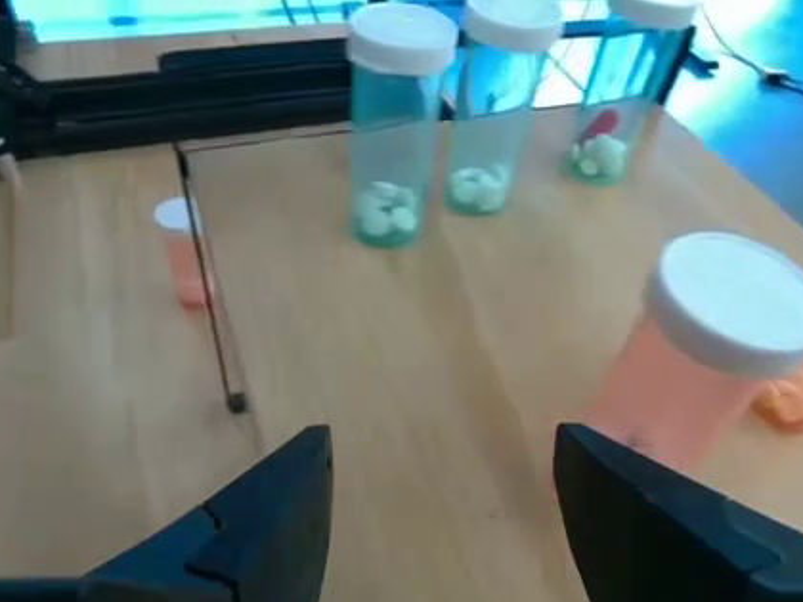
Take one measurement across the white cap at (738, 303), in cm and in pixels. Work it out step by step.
Physical span ≈ 2.2 cm
Endpoints: (707, 366), (767, 246)
Span in pixels = √((767 − 707)² + (366 − 246)²) = 134 px
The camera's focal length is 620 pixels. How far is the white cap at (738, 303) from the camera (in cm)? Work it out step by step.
Distance from the camera = focal length × physical span / span in pixels = 620 × 2.2 / 134 = 10.2 cm
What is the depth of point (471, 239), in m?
0.196
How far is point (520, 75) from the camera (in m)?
0.168
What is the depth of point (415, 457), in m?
0.142
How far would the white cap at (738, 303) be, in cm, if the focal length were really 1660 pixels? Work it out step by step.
Distance from the camera = focal length × physical span / span in pixels = 1660 × 2.2 / 134 = 27.3 cm
